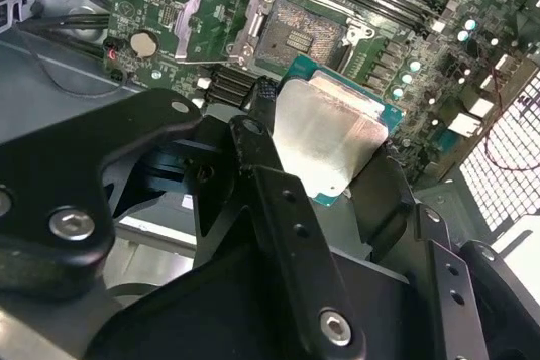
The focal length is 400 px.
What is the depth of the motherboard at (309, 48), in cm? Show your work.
Actual size ≈ 32.4 cm
Edges: (105, 48), (523, 48)
Size in pixels = 523 - 105 = 418 px
Depth = focal length · actual size / size in pixels = 400 · 32.4 / 418 = 31.0 cm
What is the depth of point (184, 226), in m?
0.240
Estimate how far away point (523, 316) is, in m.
0.094
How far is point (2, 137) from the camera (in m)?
0.239
